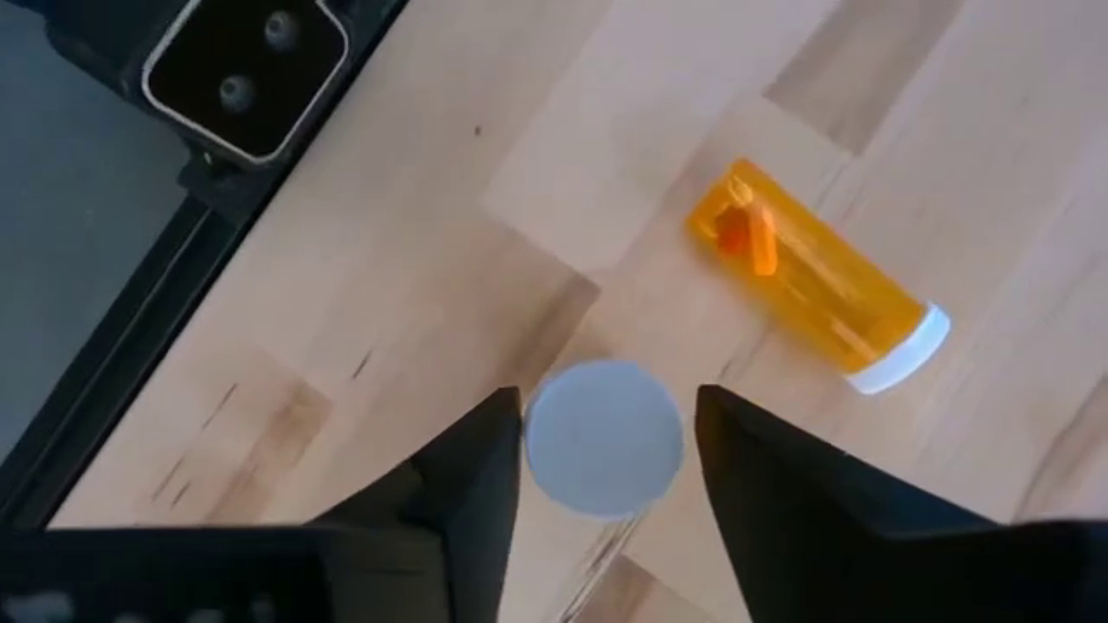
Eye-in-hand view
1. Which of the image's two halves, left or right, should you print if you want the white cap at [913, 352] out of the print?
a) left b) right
a
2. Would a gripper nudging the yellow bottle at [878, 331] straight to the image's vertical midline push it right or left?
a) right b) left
b
